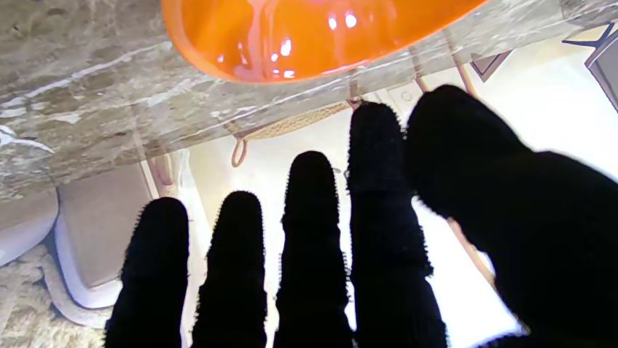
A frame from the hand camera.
<question>Say the depth of the point at (597, 157).
a. 104.9cm
b. 54.2cm</question>
<answer>b.</answer>
<question>Estimate depth: the point at (300, 93).
a. 61.9cm
b. 13.1cm
c. 22.0cm
d. 36.9cm</question>
<answer>d.</answer>
<question>How far is it from the point at (148, 141) over to the point at (36, 165)?
a. 4.5cm
b. 8.8cm</question>
<answer>b.</answer>
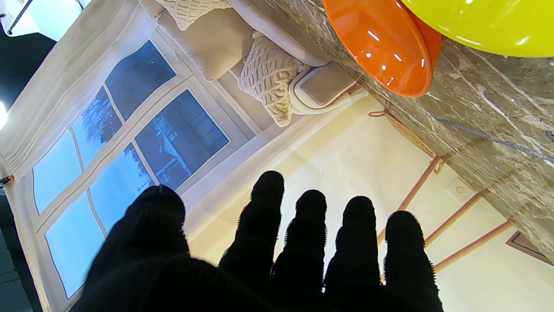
<question>Say the depth of the point at (239, 157).
a. 54.8cm
b. 87.2cm</question>
<answer>a.</answer>
<question>Estimate depth: the point at (185, 66).
a. 66.6cm
b. 203.4cm
c. 116.4cm
d. 355.7cm</question>
<answer>a.</answer>
<question>How far is it from the point at (239, 157) over to the point at (166, 50)?
a. 83.7cm
b. 42.8cm
c. 320.0cm
d. 163.7cm</question>
<answer>b.</answer>
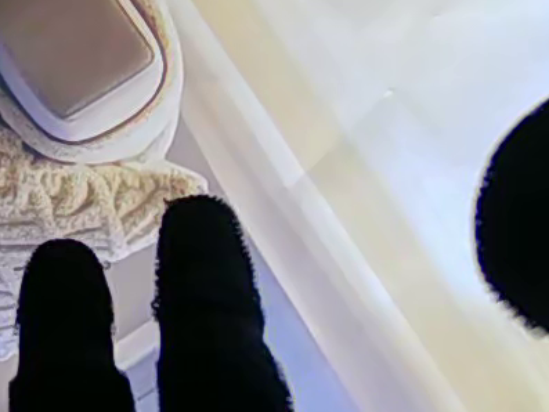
<question>Say the depth of the point at (101, 154).
a. 10.3cm
b. 22.4cm
c. 48.6cm
d. 105.8cm</question>
<answer>c.</answer>
<question>Estimate depth: the point at (0, 250).
a. 45.5cm
b. 98.5cm
c. 144.8cm
d. 66.9cm</question>
<answer>a.</answer>
<question>How far is it from the point at (367, 353) over to the point at (137, 103)?
a. 21.5cm
b. 9.8cm
c. 4.5cm</question>
<answer>a.</answer>
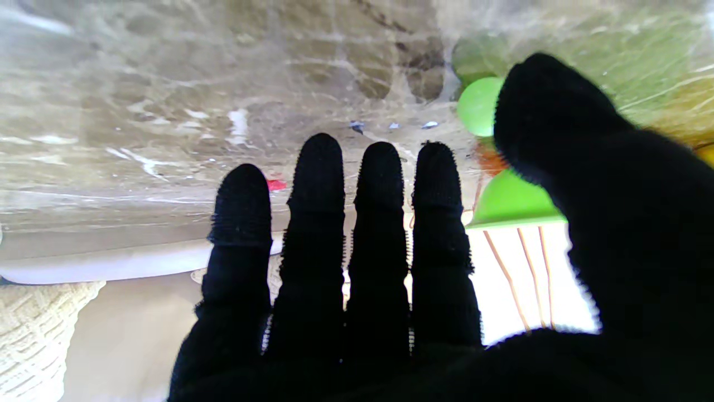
<question>Say the depth of the point at (453, 67).
a. 9.3cm
b. 2.6cm
c. 17.7cm
d. 4.9cm</question>
<answer>a.</answer>
<question>Estimate depth: the point at (9, 343).
a. 23.6cm
b. 42.2cm</question>
<answer>b.</answer>
<question>How far is it from the point at (111, 264) over to the point at (9, 343)?
a. 15.1cm
b. 8.0cm</question>
<answer>a.</answer>
